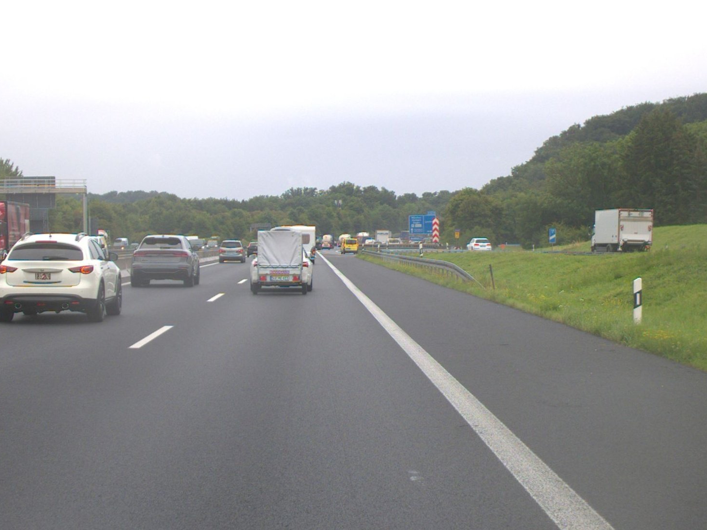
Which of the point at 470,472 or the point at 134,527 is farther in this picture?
the point at 470,472

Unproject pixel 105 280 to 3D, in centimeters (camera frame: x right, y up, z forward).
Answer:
(-443, -28, 2951)

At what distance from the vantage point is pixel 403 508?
9469mm

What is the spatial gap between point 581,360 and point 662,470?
10.3 m

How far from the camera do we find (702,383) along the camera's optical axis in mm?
17917

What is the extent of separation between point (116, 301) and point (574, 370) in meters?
12.7

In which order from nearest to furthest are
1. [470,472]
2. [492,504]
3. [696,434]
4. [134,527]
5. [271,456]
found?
1. [134,527]
2. [492,504]
3. [470,472]
4. [271,456]
5. [696,434]

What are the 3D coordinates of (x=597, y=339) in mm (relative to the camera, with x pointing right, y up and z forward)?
(3774, -1146, 25708)

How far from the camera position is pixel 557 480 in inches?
423

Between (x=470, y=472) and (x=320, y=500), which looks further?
(x=470, y=472)

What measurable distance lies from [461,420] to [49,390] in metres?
4.82

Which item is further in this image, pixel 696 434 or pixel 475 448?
pixel 696 434

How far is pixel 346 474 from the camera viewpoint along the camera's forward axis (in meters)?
10.9

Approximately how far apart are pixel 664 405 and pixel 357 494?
6209 mm

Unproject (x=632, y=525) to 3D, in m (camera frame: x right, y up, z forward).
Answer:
(1.51, -1.40, 8.98)

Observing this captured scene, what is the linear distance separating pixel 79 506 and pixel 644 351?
14834 millimetres

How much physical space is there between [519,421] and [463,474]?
11.1 feet

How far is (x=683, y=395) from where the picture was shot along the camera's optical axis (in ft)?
54.7

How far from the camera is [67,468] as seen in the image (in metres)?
10.8

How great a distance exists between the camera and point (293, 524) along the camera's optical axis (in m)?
8.96

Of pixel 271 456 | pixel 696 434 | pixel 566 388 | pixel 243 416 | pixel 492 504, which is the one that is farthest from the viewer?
pixel 566 388

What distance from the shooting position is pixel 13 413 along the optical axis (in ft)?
47.7

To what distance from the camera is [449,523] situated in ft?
29.6
